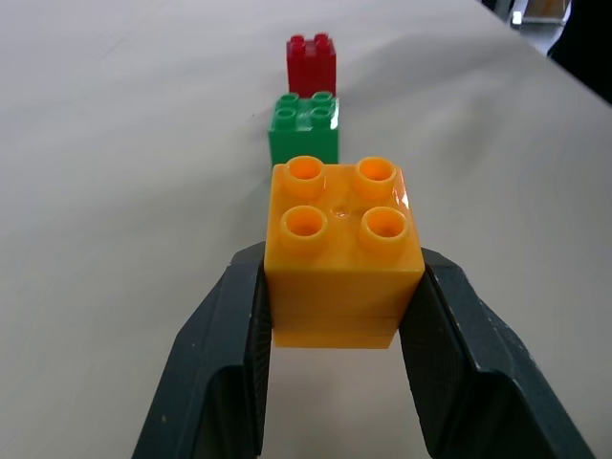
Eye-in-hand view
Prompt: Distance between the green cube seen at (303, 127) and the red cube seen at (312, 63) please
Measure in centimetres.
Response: It's about 8.1 centimetres.

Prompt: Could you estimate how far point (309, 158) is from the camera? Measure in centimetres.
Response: Roughly 9.0 centimetres from the viewpoint.

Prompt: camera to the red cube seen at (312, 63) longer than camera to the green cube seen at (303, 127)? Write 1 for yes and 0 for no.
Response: 1

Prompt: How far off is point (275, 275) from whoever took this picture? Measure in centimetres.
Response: About 7.7 centimetres.

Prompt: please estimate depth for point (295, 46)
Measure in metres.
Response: Its depth is about 0.244 metres.

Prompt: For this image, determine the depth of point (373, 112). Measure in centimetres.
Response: Point (373, 112) sits about 24.9 centimetres away.

